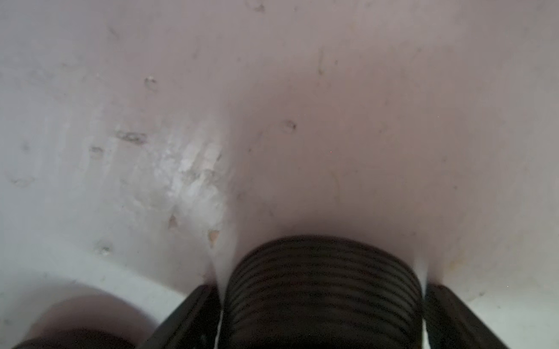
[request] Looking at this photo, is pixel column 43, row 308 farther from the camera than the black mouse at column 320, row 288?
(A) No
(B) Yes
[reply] (B)
